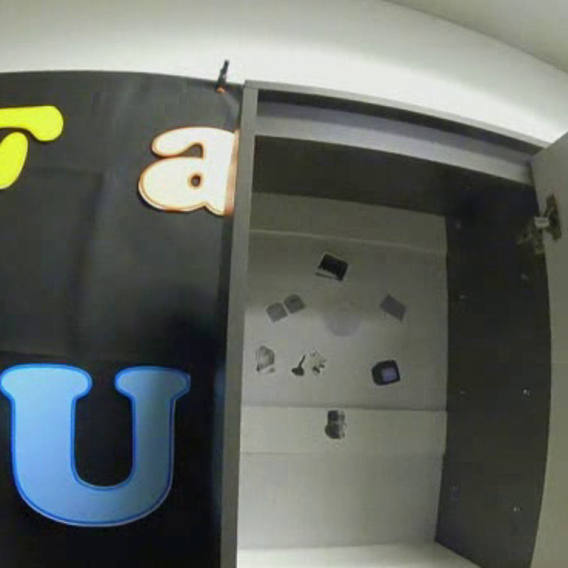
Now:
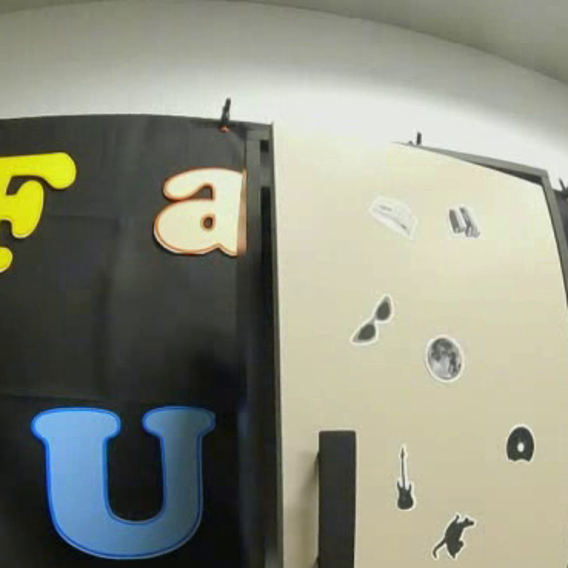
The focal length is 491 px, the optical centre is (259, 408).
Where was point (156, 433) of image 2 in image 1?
[127, 394]
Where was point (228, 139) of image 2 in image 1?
[223, 99]
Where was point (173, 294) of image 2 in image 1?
[154, 251]
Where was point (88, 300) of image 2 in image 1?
[65, 255]
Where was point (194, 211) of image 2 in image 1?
[182, 169]
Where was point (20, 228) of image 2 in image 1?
[1, 179]
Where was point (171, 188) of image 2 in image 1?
[160, 145]
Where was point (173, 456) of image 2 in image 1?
[144, 418]
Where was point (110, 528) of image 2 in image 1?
[75, 493]
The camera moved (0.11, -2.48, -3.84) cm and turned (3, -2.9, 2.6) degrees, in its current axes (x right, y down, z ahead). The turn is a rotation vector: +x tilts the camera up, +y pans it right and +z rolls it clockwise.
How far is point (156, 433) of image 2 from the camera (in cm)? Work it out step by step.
Match in image 1: (127, 394)
Lens distortion: small
Corrected for the turn = (127, 394) rotated by (-3, 2.9, -2.6) degrees = (153, 425)
Parallax in y = 425 - 433 = -8 px, too small to triangulate
Depth ≈ 89.2 cm
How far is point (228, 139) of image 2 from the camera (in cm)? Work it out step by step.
Match in image 1: (223, 99)
Lens distortion: too large to triangulate
Depth ≈ 95.5 cm
